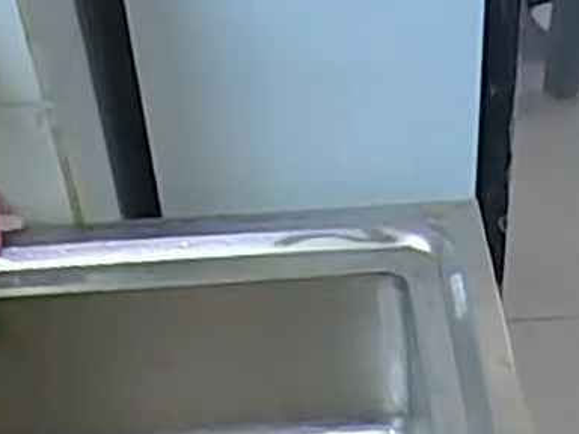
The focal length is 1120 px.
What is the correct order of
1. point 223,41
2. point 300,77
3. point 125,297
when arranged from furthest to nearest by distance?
point 300,77, point 223,41, point 125,297

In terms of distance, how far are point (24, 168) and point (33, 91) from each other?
7.5cm

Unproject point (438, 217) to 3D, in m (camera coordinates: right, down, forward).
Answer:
(0.120, 0.001, 0.905)

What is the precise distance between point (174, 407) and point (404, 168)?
0.656 metres

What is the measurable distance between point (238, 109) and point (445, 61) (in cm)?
25.3

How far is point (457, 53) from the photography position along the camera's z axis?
1.315 m

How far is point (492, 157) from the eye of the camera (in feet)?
3.375

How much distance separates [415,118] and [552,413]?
74.3 cm

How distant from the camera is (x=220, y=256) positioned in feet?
2.960

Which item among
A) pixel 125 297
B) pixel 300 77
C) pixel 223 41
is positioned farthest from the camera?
pixel 300 77

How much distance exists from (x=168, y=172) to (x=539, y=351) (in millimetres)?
792

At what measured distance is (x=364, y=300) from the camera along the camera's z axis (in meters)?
0.894

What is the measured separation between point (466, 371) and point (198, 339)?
9.50 inches

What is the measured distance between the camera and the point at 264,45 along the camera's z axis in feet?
3.732

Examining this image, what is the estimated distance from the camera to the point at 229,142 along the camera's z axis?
1.310 metres

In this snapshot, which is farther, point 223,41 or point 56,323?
point 223,41

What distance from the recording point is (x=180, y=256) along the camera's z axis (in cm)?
90.3

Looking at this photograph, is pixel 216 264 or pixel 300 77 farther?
pixel 300 77

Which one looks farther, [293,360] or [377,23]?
[377,23]

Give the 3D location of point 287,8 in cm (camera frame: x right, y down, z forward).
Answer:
(-0.2, -19.7, 107.5)

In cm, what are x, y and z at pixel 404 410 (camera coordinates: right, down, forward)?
(10.1, 17.0, 97.4)

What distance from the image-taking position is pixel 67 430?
95.6cm

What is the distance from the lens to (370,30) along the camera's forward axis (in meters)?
1.174
